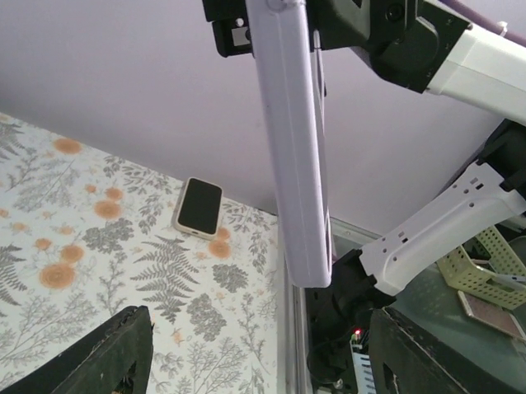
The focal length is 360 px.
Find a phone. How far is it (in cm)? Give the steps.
Pixel: (196, 218)
Opposite edges: (179, 202), (220, 214)
Size in the image = √((220 - 179)² + (214 - 202)²) = 43 px
Real size ≈ 7.8 cm
Distance = focal length × real size / size in the image = 360 × 7.8 / 43 = 65.3 cm
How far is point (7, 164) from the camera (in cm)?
56.5
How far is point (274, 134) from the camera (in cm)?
8.5
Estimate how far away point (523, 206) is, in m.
0.38
